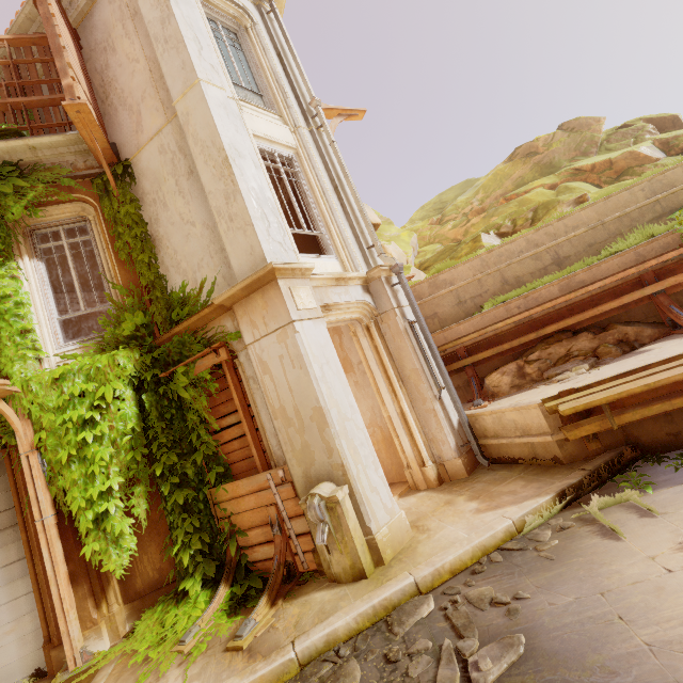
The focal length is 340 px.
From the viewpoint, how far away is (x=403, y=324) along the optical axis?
715cm

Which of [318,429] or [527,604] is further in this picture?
[318,429]

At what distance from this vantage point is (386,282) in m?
7.34

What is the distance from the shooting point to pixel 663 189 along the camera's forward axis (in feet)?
27.5

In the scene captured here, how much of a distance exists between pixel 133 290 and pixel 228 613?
580cm

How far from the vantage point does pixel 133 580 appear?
592 cm

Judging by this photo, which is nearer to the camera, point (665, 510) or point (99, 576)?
point (665, 510)

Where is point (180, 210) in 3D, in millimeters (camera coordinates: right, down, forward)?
(-3063, -2493, 6512)

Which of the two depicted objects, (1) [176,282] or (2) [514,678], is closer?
(2) [514,678]

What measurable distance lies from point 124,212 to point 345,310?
483 cm

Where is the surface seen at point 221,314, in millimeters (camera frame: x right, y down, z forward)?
(-2052, -465, 5836)

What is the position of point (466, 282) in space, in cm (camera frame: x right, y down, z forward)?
(343, -162, 934)

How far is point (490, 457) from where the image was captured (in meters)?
6.79

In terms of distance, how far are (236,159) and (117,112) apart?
3.64 meters

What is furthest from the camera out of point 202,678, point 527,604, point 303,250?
point 303,250

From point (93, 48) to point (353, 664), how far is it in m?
12.0

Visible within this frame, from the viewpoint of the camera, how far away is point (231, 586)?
209 inches

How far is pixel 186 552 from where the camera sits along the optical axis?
552cm

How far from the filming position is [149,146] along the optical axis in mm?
6844

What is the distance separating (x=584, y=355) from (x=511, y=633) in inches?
227

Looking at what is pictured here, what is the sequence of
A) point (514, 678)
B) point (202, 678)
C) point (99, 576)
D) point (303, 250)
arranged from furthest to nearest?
point (303, 250), point (99, 576), point (202, 678), point (514, 678)

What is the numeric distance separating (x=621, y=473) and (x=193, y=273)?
762cm

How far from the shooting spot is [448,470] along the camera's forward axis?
670cm
